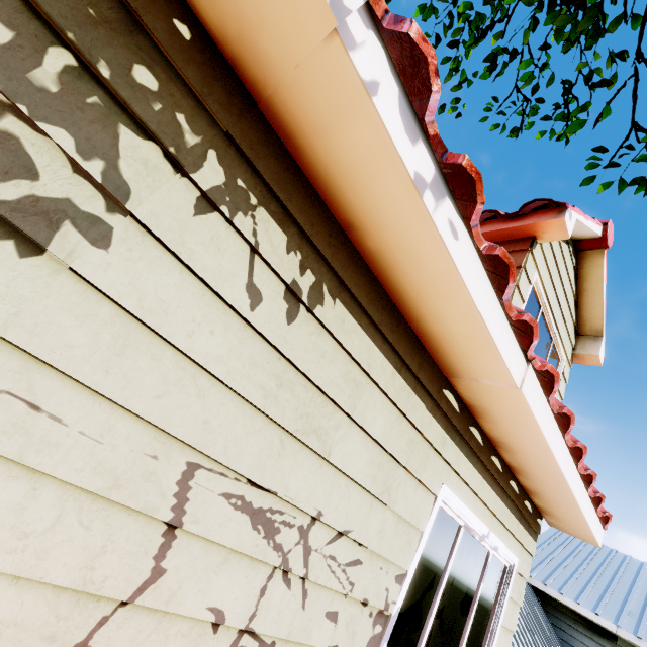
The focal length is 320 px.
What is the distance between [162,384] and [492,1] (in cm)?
454

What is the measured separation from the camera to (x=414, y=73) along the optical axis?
1.31 m

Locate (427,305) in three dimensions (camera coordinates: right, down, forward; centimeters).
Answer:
(58, -10, 180)

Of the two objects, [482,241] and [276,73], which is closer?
[276,73]

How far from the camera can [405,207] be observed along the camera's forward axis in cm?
135

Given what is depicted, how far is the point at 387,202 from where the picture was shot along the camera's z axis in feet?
4.53

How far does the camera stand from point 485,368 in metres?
1.99

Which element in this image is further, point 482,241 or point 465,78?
point 465,78

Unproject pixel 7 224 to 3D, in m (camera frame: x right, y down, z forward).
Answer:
(-0.86, -0.27, 0.89)

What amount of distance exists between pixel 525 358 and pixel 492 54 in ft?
9.13

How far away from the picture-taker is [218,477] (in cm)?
129

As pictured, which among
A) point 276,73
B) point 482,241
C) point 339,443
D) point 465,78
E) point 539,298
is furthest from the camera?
point 465,78

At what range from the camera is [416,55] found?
124 centimetres

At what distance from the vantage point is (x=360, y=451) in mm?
1801

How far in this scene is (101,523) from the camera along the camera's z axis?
1.04 m

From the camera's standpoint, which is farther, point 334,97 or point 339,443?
point 339,443

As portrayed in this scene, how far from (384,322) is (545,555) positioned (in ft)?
57.4

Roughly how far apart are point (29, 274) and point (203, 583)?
1.26 meters

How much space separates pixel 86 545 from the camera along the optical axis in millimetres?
1017

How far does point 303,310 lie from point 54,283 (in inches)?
35.8

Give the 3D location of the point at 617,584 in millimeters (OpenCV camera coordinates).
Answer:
(11043, 9826, 12164)

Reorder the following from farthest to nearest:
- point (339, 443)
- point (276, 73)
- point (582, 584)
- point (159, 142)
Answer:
point (582, 584)
point (339, 443)
point (276, 73)
point (159, 142)

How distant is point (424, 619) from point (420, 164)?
3.02m
